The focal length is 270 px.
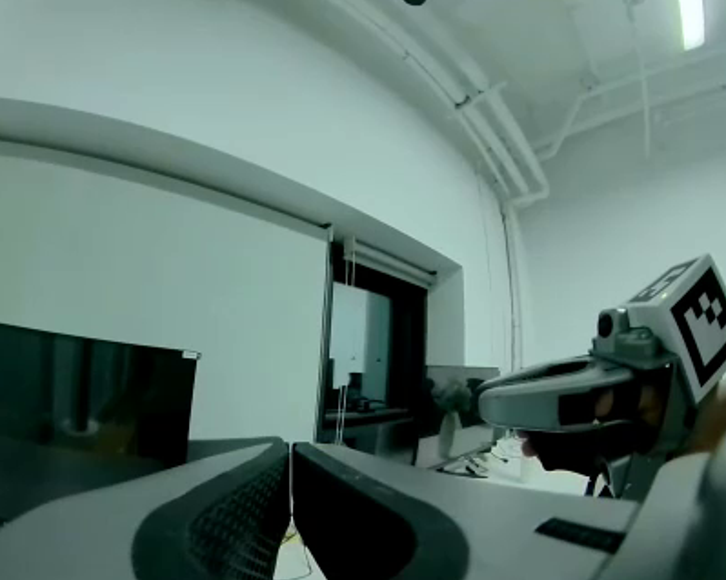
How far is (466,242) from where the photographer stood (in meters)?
1.85

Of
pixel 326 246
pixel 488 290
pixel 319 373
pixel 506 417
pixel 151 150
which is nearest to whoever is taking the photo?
pixel 506 417

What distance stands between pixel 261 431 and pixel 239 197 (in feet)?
2.77

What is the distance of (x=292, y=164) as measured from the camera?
898 mm

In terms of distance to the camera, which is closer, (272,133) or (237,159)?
(237,159)

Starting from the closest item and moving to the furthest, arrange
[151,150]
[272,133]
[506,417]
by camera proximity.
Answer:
[506,417]
[151,150]
[272,133]

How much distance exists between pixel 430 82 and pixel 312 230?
1304mm

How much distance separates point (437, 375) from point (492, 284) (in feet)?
4.62

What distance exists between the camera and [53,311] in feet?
1.39

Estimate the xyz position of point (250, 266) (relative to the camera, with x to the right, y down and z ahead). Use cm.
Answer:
(-38.0, -8.6, 88.1)

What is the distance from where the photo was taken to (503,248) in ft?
8.28

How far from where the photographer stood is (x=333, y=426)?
1.15 m

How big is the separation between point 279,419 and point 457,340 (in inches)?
44.88

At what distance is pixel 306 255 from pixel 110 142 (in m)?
0.79

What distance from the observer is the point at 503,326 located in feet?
7.14

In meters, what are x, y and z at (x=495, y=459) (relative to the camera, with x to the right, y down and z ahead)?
(0.736, 0.848, 1.287)

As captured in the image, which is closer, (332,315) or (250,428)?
(250,428)

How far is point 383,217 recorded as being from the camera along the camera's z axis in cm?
121.0

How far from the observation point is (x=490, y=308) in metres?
2.00

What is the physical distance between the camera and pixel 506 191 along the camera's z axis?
2.67 m

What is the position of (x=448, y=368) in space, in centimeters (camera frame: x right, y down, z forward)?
(31.4, 27.4, 98.4)

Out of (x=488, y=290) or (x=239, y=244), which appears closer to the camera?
(x=239, y=244)

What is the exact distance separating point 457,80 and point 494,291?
1459mm
